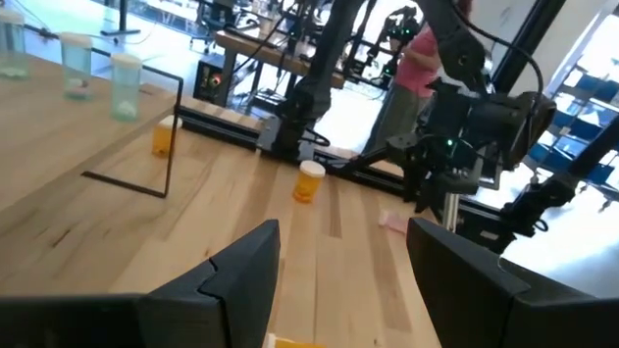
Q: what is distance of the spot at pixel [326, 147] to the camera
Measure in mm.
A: Approximately 791 millimeters
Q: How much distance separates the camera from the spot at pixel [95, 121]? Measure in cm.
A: Approximately 30 centimeters
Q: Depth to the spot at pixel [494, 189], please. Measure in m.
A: Approximately 2.30 meters
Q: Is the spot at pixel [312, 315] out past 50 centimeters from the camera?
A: No
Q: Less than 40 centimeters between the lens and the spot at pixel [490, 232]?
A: No
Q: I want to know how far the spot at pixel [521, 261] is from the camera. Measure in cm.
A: Approximately 243 centimeters
